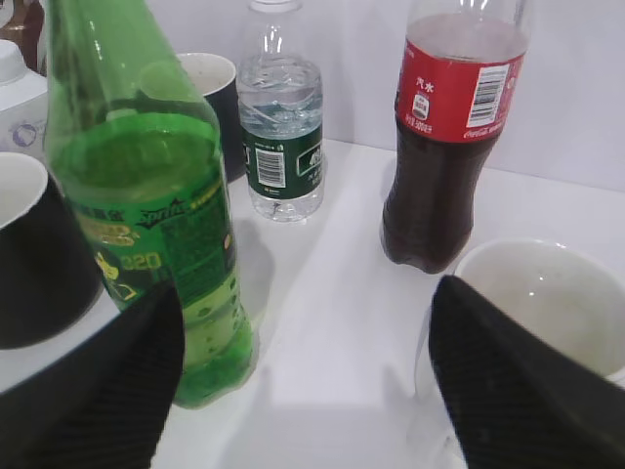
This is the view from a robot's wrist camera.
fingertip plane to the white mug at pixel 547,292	92 mm
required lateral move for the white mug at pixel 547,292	right
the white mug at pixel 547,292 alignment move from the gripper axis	115 mm to the right and 55 mm down
